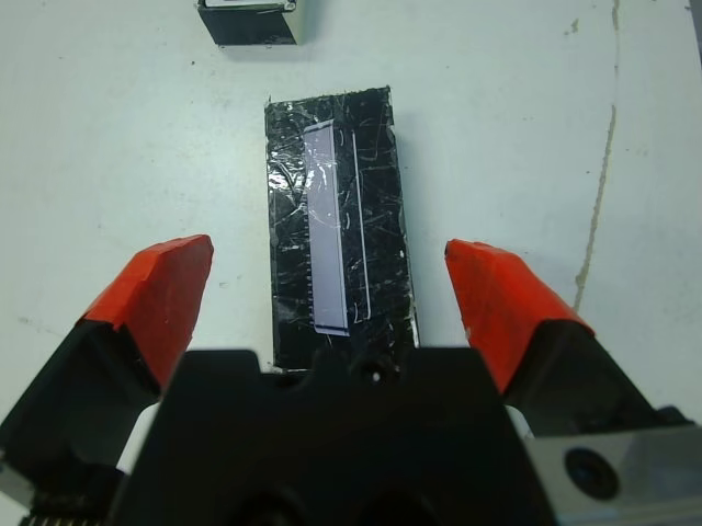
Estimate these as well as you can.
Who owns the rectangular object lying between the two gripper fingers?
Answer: The photo does not show who owns the rectangular object.
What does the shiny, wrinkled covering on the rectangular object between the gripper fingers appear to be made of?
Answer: Plastic tape or film
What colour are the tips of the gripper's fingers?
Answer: The tips of the gripper's fingers are red-orange.
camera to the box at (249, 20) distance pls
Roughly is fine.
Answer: Somewhere near 17 cm.
